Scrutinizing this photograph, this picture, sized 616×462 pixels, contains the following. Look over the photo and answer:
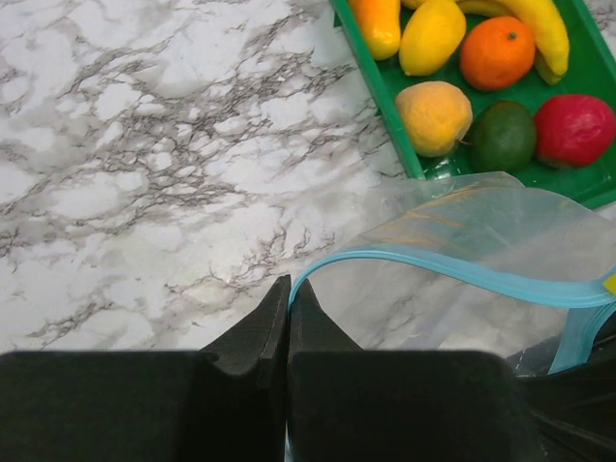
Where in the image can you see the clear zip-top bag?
(482,299)

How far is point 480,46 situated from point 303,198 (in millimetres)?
248

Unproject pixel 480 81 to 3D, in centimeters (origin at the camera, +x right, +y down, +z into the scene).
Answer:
(19.1, -16.4, 41.6)

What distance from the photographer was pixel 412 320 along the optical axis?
16.35 inches

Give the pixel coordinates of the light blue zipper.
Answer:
[453, 269]

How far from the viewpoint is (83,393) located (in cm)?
3.1

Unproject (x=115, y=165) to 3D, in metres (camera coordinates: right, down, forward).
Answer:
(-0.228, -0.078, 0.450)

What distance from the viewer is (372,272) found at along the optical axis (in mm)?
419

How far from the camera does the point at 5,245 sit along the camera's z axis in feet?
1.437

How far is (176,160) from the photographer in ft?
1.475

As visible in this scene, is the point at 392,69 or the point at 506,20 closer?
the point at 506,20

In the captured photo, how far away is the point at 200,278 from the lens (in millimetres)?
429

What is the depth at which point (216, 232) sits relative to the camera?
43.6 centimetres

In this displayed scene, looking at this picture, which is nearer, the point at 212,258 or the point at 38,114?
the point at 212,258

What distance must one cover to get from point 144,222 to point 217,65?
0.210 m

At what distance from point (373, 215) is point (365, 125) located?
0.109 m

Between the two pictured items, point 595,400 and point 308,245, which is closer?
point 595,400

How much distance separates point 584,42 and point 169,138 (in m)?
0.473

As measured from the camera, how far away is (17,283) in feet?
1.416
